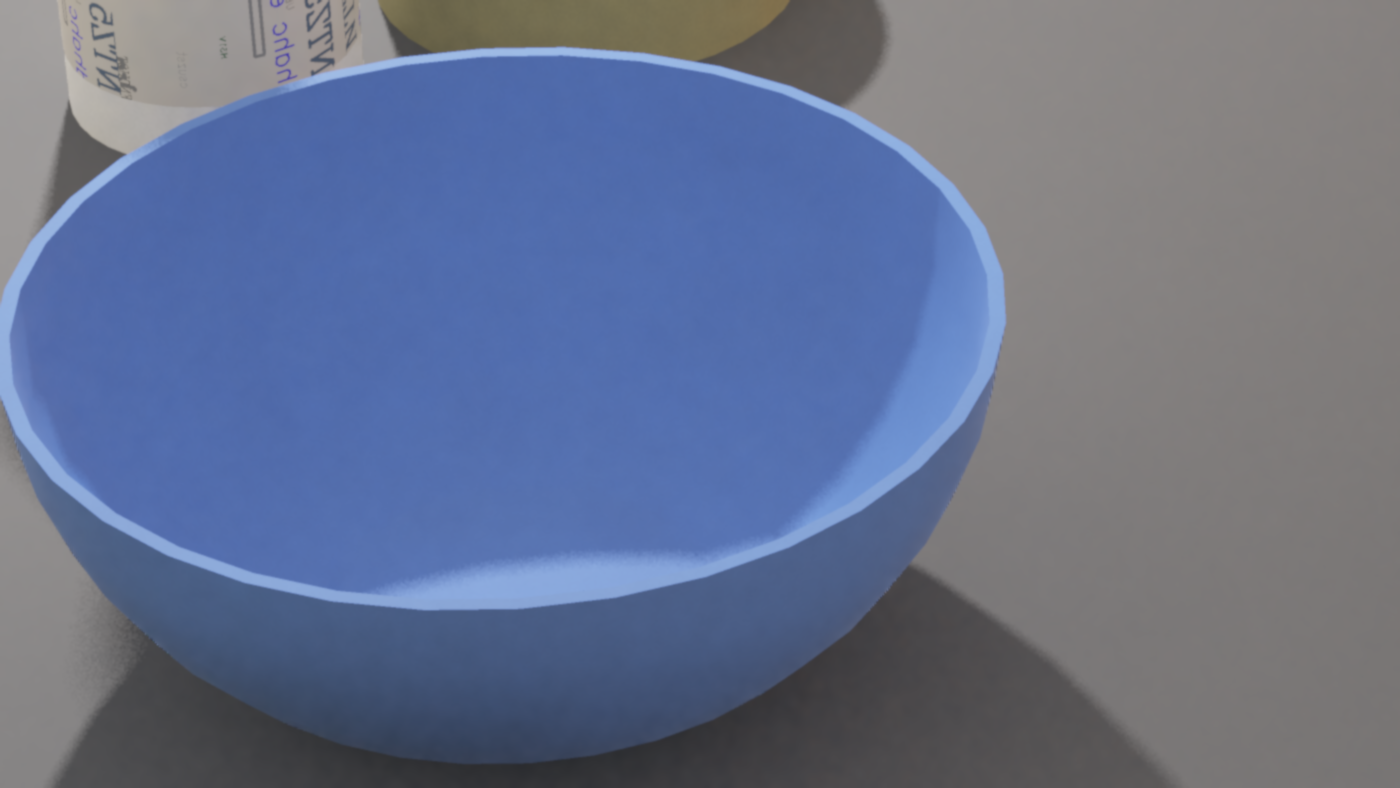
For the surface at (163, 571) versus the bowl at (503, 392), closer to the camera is the surface at (163, 571).
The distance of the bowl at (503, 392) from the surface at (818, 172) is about 8.0 cm.
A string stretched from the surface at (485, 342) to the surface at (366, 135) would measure 4.9 cm.
